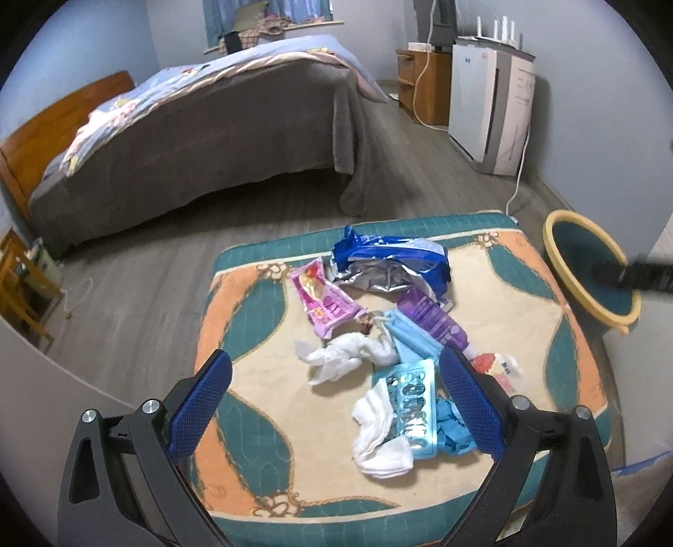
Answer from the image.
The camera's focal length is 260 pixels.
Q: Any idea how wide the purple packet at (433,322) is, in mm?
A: 29
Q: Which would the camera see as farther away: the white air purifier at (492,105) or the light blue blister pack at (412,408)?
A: white air purifier
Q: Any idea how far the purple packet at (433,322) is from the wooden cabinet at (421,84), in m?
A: 1.547
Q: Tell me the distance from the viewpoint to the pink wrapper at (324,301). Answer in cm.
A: 30.9
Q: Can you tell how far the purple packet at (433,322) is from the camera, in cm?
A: 25.8
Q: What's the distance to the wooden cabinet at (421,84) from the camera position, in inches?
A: 45.8
